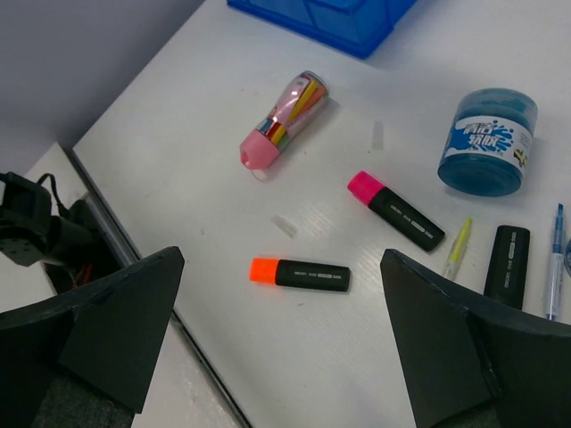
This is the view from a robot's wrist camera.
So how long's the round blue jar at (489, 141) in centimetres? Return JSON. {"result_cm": 8.9}
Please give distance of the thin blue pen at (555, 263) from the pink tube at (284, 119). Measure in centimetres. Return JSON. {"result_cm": 29.3}
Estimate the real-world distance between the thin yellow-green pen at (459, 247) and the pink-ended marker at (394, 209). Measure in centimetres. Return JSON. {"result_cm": 6.5}
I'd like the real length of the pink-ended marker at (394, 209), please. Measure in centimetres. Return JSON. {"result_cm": 10.5}
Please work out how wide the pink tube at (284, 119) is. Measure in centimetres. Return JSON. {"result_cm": 4.1}
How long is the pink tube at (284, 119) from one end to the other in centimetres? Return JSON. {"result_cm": 13.5}
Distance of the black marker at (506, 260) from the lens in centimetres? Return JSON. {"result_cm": 27.6}
